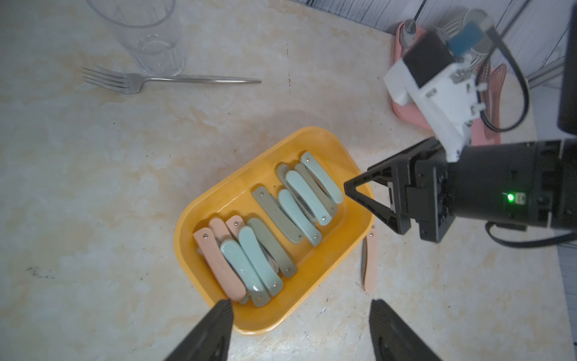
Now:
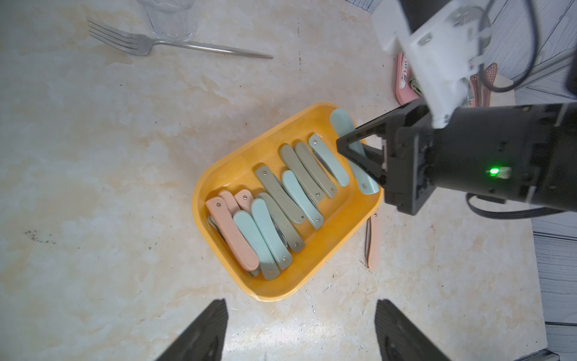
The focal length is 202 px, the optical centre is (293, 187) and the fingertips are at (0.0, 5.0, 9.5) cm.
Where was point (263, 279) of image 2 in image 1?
[253, 307]
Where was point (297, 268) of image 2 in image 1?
[289, 293]
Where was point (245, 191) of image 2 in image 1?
[236, 217]
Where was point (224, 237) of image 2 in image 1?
[210, 267]
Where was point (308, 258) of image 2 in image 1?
[300, 283]
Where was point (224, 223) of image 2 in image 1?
[209, 254]
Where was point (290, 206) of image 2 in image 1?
[287, 225]
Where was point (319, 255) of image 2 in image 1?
[311, 279]
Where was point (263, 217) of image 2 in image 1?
[250, 245]
